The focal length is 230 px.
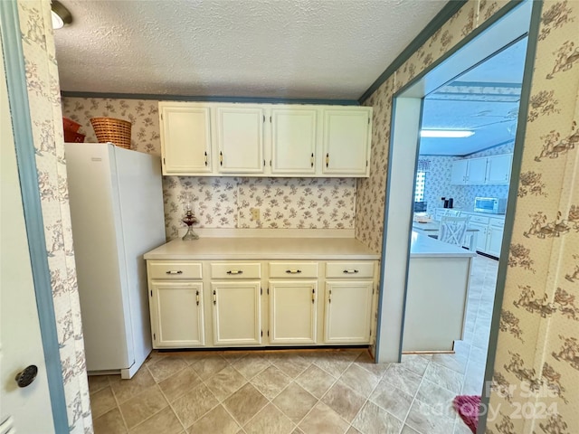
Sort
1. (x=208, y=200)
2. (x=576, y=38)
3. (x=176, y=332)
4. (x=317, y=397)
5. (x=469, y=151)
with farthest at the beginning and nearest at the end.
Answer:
1. (x=469, y=151)
2. (x=208, y=200)
3. (x=176, y=332)
4. (x=317, y=397)
5. (x=576, y=38)

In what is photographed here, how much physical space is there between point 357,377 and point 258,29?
2432 millimetres

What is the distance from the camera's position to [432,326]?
2064 millimetres

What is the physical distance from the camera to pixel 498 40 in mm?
1019

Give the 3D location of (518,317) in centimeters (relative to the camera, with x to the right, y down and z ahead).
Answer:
(81, 36, 82)

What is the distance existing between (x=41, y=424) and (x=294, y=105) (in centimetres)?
222

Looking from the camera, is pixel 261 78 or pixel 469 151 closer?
pixel 261 78

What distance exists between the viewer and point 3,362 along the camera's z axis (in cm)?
58

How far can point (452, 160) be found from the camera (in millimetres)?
6434

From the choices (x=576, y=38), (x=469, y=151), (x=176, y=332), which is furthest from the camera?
(x=469, y=151)

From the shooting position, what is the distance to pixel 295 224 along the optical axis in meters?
2.51

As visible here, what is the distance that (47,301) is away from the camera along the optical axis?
71 centimetres

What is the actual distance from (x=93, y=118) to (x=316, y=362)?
2.59 metres

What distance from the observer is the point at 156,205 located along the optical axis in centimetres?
215

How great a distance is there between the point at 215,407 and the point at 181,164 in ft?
6.08

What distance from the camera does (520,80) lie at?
1.91m

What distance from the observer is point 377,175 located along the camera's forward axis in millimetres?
1972

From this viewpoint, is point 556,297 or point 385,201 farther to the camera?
point 385,201

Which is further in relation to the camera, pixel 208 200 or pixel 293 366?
pixel 208 200

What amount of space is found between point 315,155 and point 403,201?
837 millimetres

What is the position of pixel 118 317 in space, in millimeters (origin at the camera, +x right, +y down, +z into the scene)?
(-1240, 730, 1682)

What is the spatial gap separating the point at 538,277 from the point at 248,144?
1.94 meters

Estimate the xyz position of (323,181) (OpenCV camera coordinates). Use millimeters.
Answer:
(359, -379, 2463)
